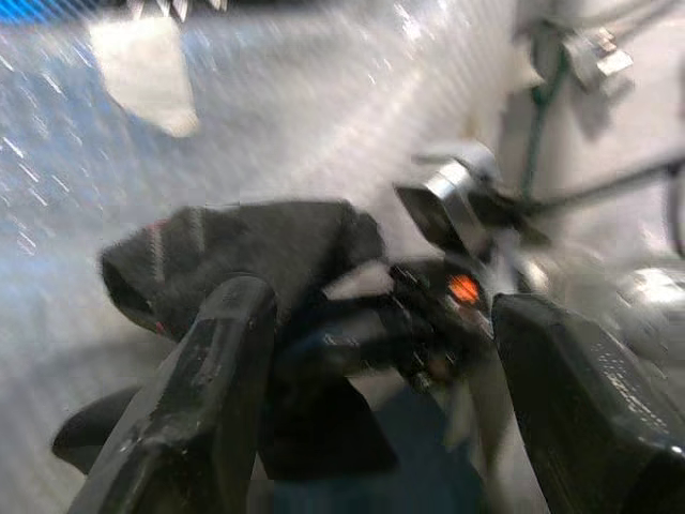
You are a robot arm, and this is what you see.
> I'd like the distance from the camera to the sock @ (256, 257). Measure in centimetres.
12.4 cm
> Looking at this photo, is the surface at (67, 254) or the surface at (604, 483) farther from where the picture was taken?
The surface at (67, 254)
> distance camera the surface at (182, 255)
Measure in centimetres.
11.8 cm
> The surface at (236, 72) vs the surface at (280, 222): is the first one nearer the camera?
No
> For the log: distance between the surface at (236, 72) and the surface at (166, 315), in centimetres?
12.6 cm
> which is deeper the surface at (166, 315) or the surface at (594, 478)
The surface at (166, 315)
> How far are the surface at (67, 254) and the sock @ (256, 257) from each other, in centimetres?
9.0 cm
